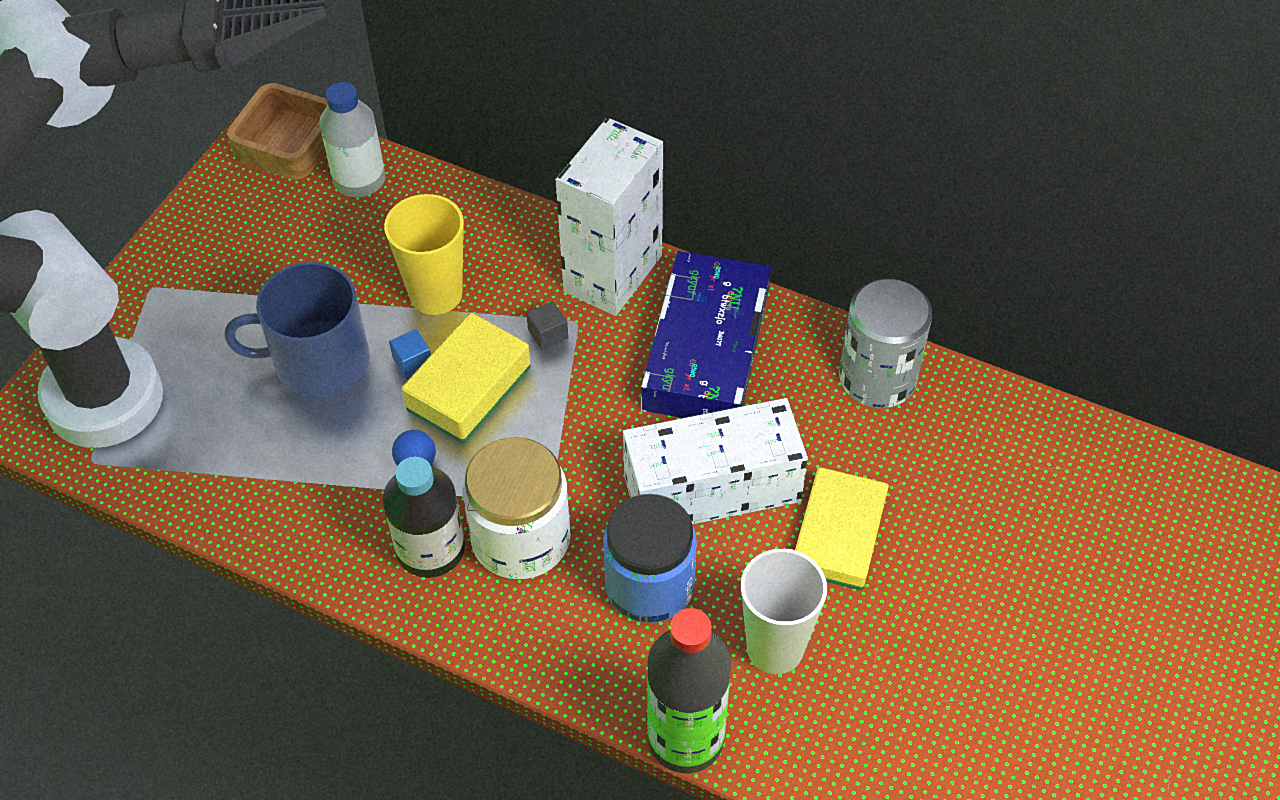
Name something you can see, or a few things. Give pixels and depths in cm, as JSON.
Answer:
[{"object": "box", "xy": [610, 215], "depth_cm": 150.7}, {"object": "can", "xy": [884, 342], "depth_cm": 147.8}]

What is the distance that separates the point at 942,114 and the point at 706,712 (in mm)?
715

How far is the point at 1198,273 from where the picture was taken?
1687mm

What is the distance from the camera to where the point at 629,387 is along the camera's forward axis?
1.58 meters

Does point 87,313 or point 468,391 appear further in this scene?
point 468,391

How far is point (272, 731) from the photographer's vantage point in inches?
88.95

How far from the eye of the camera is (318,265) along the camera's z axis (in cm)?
155.1

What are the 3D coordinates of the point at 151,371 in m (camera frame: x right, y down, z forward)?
(-0.456, -0.027, 1.552)

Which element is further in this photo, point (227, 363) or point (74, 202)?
point (74, 202)

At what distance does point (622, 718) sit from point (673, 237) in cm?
80.1

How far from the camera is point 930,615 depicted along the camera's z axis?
1.44 meters

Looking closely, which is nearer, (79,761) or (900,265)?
(900,265)

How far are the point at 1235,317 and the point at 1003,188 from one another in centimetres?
27.2

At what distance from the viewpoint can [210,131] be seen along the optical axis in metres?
2.89

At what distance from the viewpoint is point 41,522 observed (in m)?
2.45

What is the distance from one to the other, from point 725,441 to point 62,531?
1.36m

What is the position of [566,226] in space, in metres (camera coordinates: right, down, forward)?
(-0.069, -0.163, 1.558)

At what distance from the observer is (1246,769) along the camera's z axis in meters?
1.36
